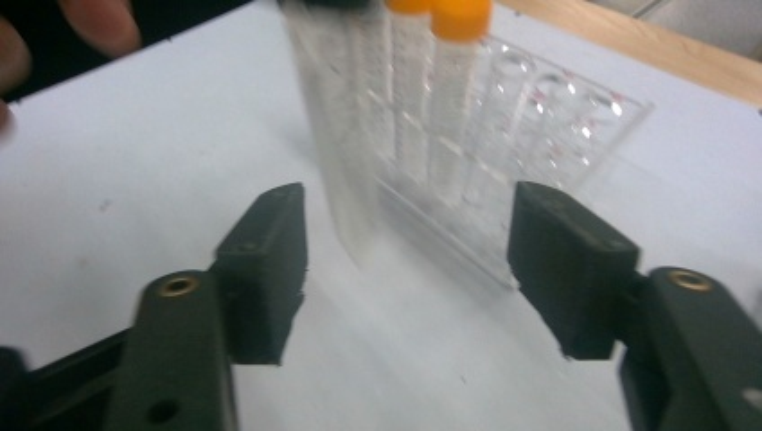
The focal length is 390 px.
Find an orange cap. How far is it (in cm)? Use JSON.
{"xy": [469, 31], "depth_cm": 13.4}
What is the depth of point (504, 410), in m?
0.17
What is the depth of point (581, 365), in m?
0.18
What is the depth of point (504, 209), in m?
0.17
